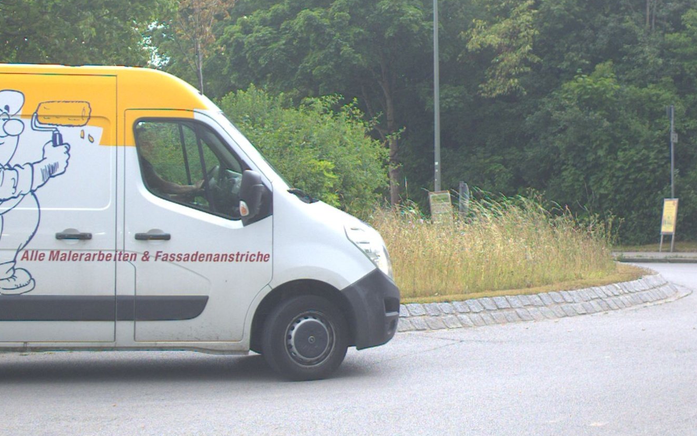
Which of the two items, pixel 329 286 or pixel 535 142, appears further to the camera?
pixel 535 142

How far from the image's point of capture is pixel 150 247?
13.4 m

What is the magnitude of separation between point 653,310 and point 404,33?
1065 inches

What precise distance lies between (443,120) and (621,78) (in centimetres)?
871

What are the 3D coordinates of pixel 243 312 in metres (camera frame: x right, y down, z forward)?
(-0.82, 0.73, 13.96)

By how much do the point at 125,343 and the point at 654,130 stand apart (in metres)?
31.8

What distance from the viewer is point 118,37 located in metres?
21.0

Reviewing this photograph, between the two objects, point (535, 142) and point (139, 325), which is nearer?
point (139, 325)

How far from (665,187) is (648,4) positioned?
5.65 m

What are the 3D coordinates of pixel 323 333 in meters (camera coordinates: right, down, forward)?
(-0.19, 0.88, 13.74)

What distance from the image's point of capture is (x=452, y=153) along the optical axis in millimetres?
52864

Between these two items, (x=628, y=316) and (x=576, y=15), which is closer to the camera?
(x=628, y=316)

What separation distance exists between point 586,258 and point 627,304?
3284mm

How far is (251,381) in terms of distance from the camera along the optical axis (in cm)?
1387

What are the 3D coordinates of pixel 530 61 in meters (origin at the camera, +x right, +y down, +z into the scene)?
(4.65, -3.97, 46.01)

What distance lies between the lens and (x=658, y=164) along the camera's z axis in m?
43.7

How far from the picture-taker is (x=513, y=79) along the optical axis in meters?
46.9

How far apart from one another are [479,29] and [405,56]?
91.6 inches

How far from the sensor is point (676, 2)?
46799mm

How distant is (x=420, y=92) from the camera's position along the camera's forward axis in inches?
2053

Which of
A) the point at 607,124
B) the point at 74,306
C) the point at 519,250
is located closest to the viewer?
the point at 74,306

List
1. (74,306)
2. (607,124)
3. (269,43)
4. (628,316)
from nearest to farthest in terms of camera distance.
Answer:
(74,306) → (628,316) → (607,124) → (269,43)

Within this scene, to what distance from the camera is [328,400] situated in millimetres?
12687
